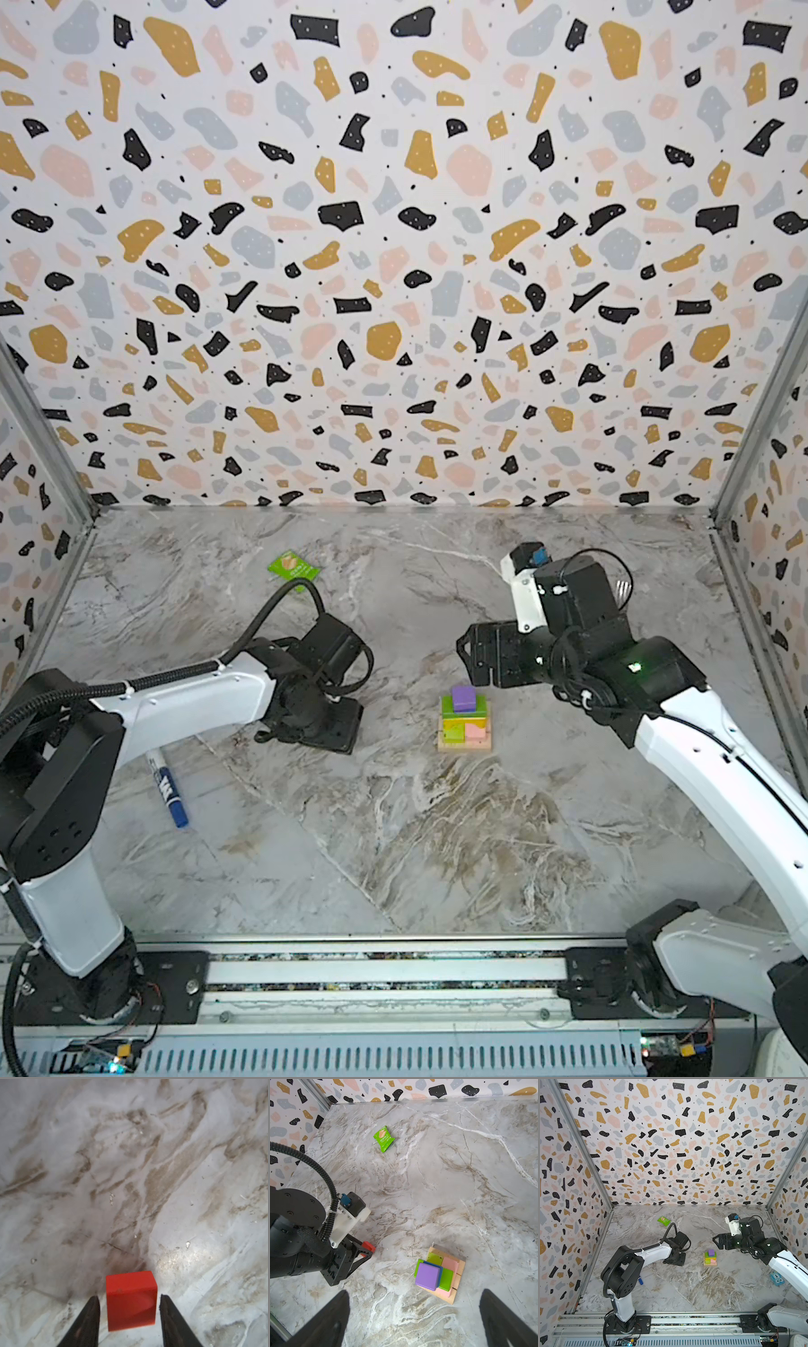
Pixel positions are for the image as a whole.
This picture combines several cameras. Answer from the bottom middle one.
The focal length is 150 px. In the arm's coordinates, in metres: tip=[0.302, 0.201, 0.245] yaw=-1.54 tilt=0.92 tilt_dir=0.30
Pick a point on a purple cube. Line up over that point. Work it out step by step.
Purple cube: pixel (427, 1276)
Spot straight below the gripper: (447, 1287)
Offset right in the image ≈ -0.022 m
Offset up in the image ≈ 0.015 m
Image right, in the arm's axes = (cos(yaw), sin(yaw)) = (cos(-1.54), sin(-1.54)) = (0.031, -1.000)
Image up, in the arm's axes = (-sin(yaw), cos(yaw)) = (1.000, 0.031)
Move = offset right * image right + offset up * image up = -0.022 * (0.031, -1.000) + 0.015 * (1.000, 0.031) = (0.014, 0.022) m
Goal = tip + move = (0.302, 0.201) + (0.014, 0.022) = (0.316, 0.223) m
Length of the move = sqrt(0.014^2 + 0.022^2) = 0.026 m
Already lined up (within 0.02 m)? 0.026 >= 0.02, so no
